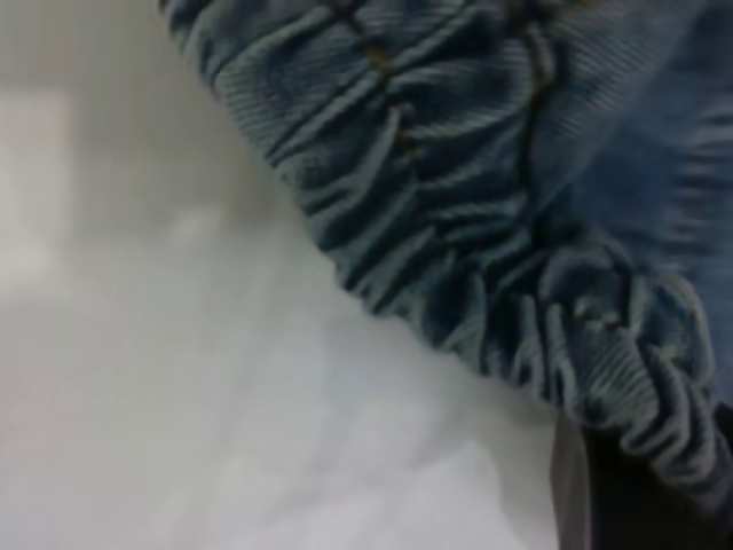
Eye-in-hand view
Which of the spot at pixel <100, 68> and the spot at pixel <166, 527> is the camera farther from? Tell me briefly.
The farther one is the spot at pixel <166, 527>.

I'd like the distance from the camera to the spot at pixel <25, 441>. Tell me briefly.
Roughly 17.4 centimeters from the viewpoint.

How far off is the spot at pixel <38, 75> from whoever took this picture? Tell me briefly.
Estimated at 15.2 centimeters.

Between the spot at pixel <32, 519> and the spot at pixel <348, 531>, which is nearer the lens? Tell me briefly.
That's the spot at pixel <32, 519>.

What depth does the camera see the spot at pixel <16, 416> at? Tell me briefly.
About 17.2 centimeters from the camera.

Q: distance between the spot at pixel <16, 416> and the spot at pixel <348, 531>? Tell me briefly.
9.8 centimeters or so.

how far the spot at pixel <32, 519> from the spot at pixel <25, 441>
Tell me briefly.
approx 2.2 centimeters

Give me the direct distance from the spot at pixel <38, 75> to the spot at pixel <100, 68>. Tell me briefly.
That's roughly 1.3 centimeters.

